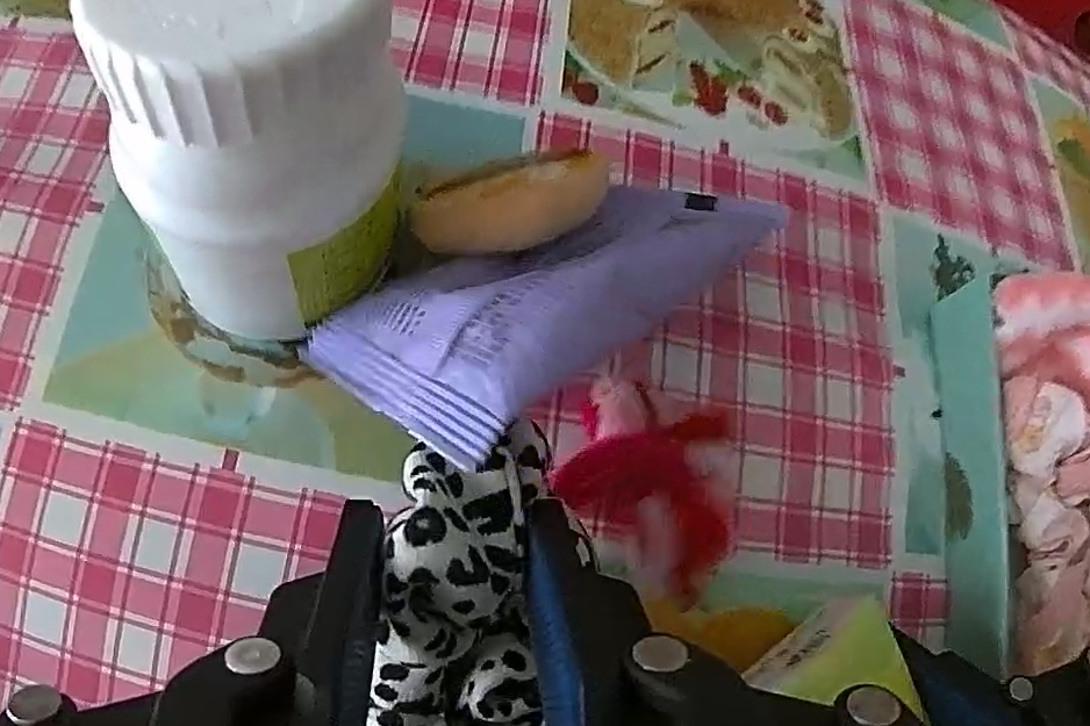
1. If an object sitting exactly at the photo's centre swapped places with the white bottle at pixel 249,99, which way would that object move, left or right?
left
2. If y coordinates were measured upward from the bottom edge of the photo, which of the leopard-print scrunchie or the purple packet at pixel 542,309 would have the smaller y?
the leopard-print scrunchie
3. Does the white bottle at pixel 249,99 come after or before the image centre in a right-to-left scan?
after
